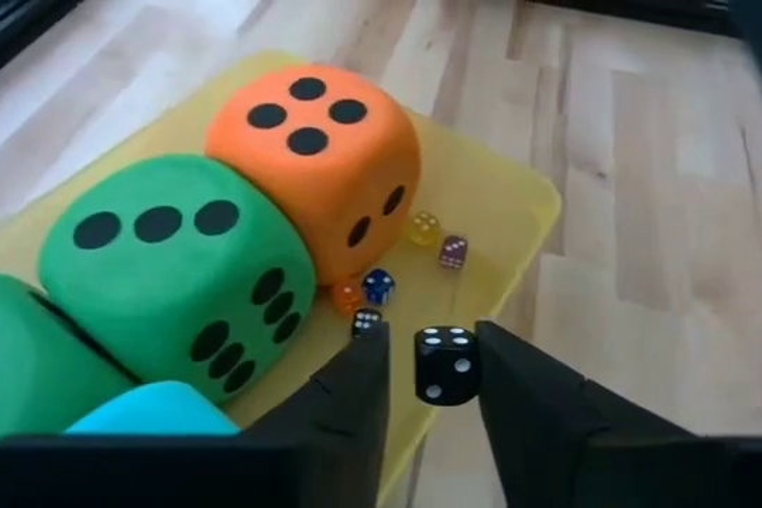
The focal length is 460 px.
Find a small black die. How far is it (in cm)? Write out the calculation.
Position in the image: (442, 363)
Edge pixels: (448, 326), (448, 405)
Apparent span = 405 − 326 = 79 px
Actual span ≈ 1.8 cm
Depth = focal length × actual span / apparent span = 460 × 1.8 / 79 = 10.5 cm
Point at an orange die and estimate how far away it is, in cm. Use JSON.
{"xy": [313, 141], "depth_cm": 19.2}
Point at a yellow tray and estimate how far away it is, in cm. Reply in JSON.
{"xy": [504, 198], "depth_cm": 23.1}
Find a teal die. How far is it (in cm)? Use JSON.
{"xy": [150, 414], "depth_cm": 12.5}
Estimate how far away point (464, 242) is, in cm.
25.2
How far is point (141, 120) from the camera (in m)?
0.31
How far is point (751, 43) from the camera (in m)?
0.11
